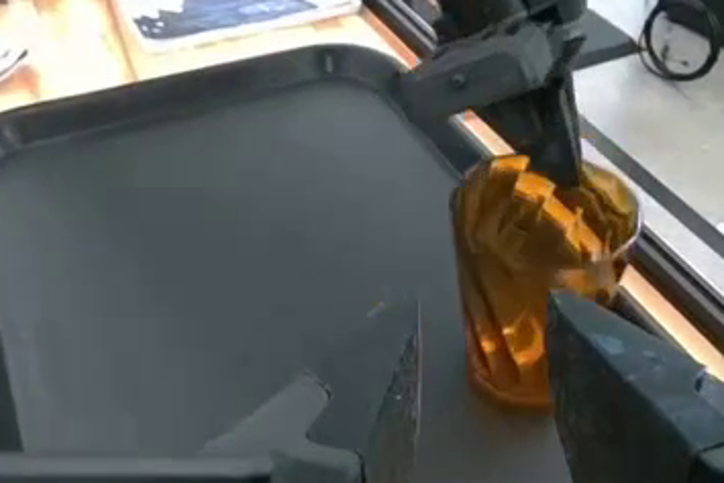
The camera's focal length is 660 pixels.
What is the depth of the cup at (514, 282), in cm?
32.4
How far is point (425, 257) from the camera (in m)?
0.453
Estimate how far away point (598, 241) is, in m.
0.309
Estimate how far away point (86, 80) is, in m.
0.548
